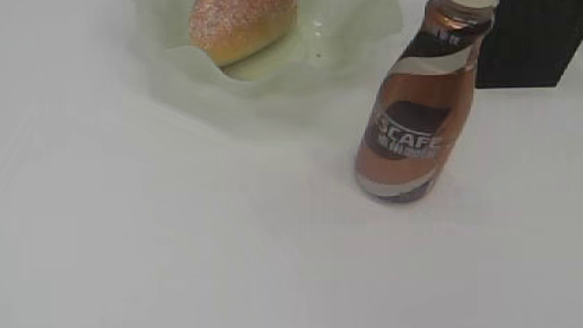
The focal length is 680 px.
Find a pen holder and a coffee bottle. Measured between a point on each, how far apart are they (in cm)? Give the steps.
Pen holder: at (548, 7), depth: about 50.2 cm
Coffee bottle: at (425, 97), depth: about 40.5 cm
Offset in the image plane: about 14.7 cm
Depth offset = 50.2 - 40.5 = 9.7 cm
Straight-line distance = sqrt(offset in the image plane^2 + depth offset^2) = sqrt(14.7^2 + 9.7^2) = 17.6 cm
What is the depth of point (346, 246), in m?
0.450
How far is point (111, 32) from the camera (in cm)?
57.2
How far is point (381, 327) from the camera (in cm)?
41.4
